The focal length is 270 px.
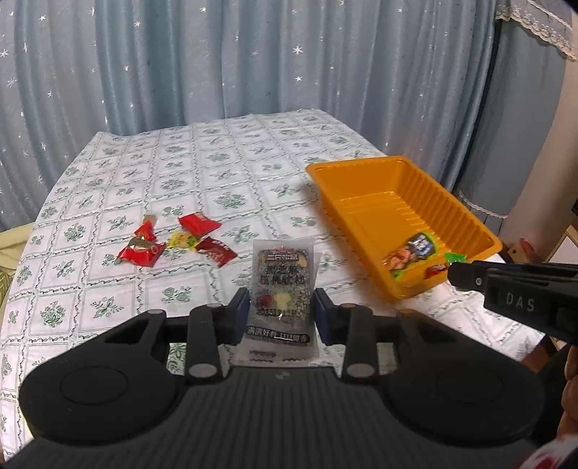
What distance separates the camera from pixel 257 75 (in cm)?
81.2

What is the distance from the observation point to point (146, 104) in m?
0.740

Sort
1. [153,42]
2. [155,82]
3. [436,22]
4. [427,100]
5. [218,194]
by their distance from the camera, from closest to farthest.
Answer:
1. [218,194]
2. [153,42]
3. [155,82]
4. [436,22]
5. [427,100]

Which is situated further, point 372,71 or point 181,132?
point 372,71

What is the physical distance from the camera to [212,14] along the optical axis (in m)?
0.579

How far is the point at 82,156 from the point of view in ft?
1.975

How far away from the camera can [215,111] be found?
79.0cm

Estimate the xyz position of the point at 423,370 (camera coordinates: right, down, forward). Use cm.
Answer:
(3.6, 3.6, 5.5)

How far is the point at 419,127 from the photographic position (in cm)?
118.9

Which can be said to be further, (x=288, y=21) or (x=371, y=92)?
(x=371, y=92)

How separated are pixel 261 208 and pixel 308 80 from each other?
0.610 m

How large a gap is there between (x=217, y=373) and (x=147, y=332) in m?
0.034

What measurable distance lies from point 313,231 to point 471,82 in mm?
1283

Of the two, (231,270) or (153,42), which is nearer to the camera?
(231,270)

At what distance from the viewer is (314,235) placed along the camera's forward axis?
0.408 m

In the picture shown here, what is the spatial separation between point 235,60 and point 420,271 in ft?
2.532

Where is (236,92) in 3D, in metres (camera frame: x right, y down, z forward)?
(-0.148, -0.443, 0.791)

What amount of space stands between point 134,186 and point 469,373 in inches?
22.74

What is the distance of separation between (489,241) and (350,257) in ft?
0.719

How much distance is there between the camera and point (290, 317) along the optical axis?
14.3 cm

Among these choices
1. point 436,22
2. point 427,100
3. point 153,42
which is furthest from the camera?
point 427,100

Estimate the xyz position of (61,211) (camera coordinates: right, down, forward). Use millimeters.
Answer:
(-467, -35, 432)

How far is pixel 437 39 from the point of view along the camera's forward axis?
0.867m
